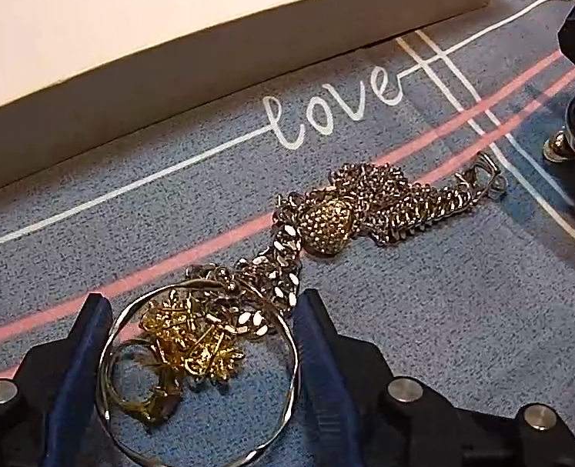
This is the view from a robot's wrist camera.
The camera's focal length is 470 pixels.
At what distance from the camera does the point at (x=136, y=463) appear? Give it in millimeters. Roughly 111 mm.
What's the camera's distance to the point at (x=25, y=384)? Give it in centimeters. The depth is 7.5 cm.
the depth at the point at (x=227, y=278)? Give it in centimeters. The depth is 13.8 cm.
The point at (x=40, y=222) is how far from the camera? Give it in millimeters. The point at (x=40, y=222) sits about 139 mm away.
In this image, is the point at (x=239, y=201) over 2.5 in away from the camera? Yes
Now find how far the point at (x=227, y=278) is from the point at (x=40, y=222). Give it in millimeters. roughly 64 mm
